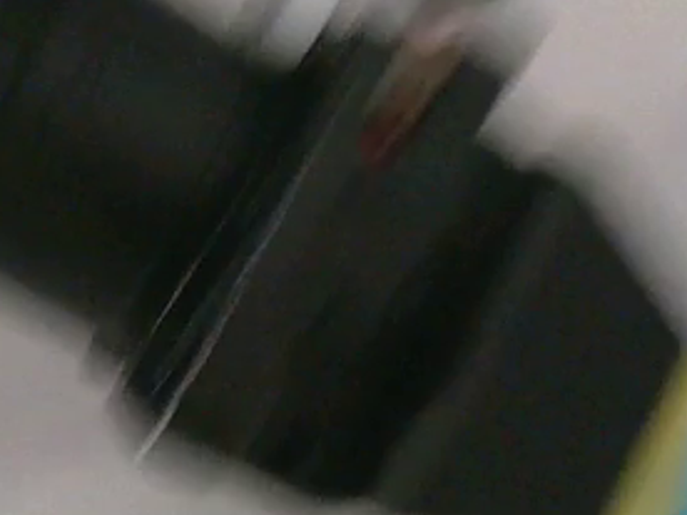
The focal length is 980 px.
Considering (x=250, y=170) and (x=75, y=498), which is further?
(x=75, y=498)

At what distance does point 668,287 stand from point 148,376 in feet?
0.26

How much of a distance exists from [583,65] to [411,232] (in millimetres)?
368

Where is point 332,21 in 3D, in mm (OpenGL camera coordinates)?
(-2, 33, -139)

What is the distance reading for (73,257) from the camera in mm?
130

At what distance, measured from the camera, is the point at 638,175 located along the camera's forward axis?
0.43m

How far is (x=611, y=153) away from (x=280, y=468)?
1.108ft

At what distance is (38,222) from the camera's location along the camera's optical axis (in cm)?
12.7

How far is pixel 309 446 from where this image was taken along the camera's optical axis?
0.13 m

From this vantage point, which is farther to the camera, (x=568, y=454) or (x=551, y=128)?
(x=551, y=128)

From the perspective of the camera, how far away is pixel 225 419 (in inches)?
4.67

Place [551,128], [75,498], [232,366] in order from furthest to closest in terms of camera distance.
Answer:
1. [551,128]
2. [75,498]
3. [232,366]

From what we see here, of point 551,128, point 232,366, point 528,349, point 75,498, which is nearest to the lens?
point 232,366

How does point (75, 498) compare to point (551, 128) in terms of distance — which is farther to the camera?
point (551, 128)

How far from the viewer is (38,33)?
4.77 inches

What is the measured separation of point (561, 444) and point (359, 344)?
35mm

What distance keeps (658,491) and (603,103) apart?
1.068 feet

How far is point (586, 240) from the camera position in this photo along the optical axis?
0.14 meters

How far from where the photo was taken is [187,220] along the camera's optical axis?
0.13m

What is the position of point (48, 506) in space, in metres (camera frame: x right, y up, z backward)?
(-0.091, -0.077, -0.293)

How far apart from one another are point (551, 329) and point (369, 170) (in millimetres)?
36

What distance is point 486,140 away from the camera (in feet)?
0.45

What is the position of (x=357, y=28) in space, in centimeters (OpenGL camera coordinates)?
(0.1, 3.0, -13.0)
